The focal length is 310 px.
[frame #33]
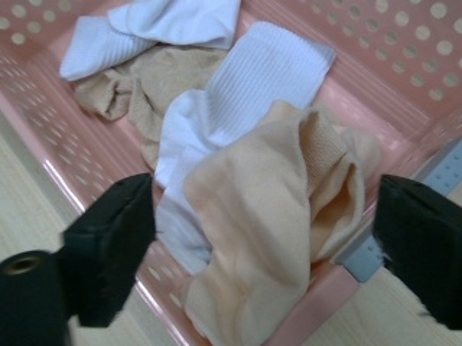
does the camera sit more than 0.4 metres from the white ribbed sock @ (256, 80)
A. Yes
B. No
B. No
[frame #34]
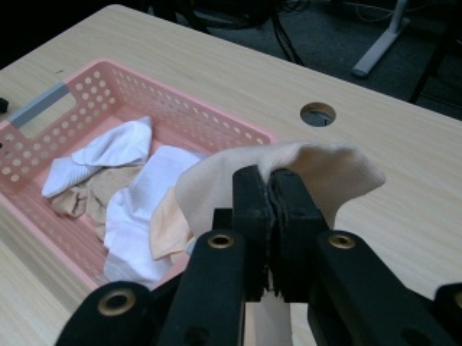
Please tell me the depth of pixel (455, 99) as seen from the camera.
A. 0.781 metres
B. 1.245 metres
B. 1.245 metres
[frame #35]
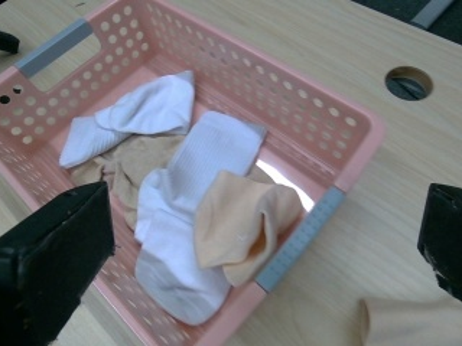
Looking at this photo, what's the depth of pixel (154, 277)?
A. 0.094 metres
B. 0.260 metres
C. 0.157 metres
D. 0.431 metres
B. 0.260 metres
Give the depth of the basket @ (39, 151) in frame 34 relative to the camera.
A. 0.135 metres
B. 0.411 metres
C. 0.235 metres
B. 0.411 metres
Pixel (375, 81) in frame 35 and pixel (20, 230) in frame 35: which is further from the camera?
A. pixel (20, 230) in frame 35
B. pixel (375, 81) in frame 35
B. pixel (375, 81) in frame 35
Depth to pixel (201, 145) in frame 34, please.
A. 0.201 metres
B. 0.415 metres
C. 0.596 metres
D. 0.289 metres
B. 0.415 metres
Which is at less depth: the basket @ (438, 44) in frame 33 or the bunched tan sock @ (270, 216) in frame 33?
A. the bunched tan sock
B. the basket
A. the bunched tan sock
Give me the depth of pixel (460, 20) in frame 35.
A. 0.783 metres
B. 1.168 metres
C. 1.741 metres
B. 1.168 metres
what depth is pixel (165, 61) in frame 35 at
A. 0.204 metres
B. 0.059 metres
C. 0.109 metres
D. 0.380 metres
D. 0.380 metres
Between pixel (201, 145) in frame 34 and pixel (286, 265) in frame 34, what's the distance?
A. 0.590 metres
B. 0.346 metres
B. 0.346 metres
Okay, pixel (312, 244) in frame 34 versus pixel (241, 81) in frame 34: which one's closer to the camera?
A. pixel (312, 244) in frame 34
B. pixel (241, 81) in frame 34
A. pixel (312, 244) in frame 34
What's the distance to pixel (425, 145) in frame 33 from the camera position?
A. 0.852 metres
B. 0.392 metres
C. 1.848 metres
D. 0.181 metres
D. 0.181 metres
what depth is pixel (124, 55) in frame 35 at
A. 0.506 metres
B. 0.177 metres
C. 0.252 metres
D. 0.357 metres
D. 0.357 metres
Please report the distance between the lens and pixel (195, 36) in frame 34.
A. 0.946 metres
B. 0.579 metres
B. 0.579 metres
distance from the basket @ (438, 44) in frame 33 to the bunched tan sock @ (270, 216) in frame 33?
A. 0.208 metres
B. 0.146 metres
B. 0.146 metres
